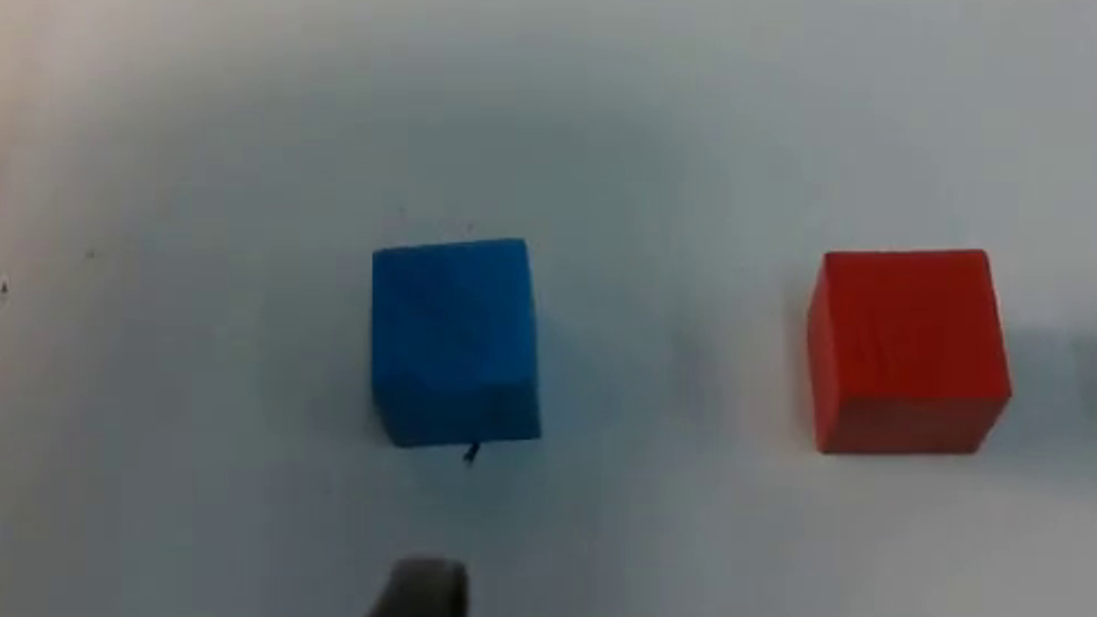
the blue cube @ (454,342) grasp width (inches): 1.9
lens-to-red cube @ (909,348) distance (inches): 15.4
